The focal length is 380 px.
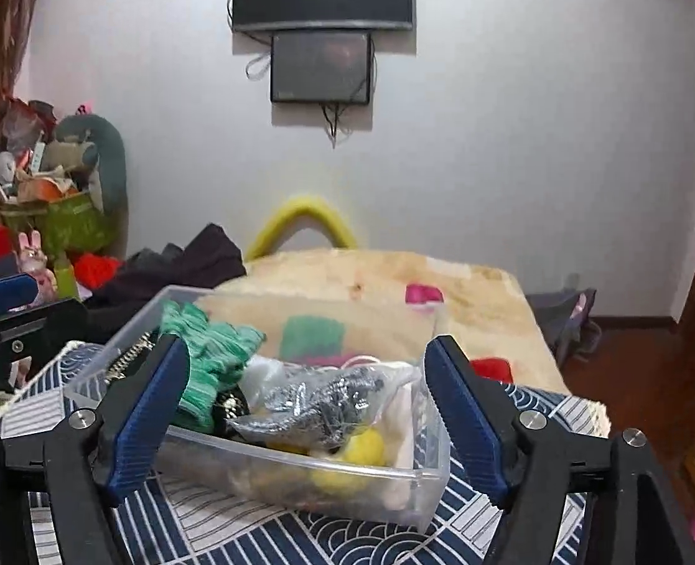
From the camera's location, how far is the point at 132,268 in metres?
0.94

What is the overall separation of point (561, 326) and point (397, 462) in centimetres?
149.8

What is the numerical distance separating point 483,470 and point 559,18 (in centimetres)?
177.4

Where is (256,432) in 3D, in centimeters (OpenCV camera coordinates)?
(-4.9, 8.4, 19.8)

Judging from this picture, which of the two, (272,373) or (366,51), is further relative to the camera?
(366,51)

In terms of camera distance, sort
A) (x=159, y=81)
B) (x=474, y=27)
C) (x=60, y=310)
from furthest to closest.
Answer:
(x=159, y=81) → (x=474, y=27) → (x=60, y=310)

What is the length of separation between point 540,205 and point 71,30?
2.42m

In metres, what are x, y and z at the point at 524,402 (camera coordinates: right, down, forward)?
(0.151, 0.103, 0.291)

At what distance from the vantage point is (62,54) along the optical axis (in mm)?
1303

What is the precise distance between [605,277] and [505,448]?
1978mm

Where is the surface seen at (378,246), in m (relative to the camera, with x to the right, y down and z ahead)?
(0.133, -0.150, 1.630)

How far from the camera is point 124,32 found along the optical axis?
1.27 metres

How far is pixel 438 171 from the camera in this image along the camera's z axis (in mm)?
1477

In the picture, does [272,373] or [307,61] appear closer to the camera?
[272,373]

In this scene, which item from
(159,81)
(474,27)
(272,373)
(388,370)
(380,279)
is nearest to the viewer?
(388,370)

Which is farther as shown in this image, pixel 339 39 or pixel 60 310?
pixel 339 39

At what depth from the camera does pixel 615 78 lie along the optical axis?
47.74 inches

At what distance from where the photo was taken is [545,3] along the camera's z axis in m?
1.12

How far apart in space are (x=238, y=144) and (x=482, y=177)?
1.02 m

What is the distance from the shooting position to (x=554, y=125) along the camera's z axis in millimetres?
1345

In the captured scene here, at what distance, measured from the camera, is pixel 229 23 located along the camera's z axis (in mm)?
1263

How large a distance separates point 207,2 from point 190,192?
2.851 feet

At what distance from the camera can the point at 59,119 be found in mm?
1434
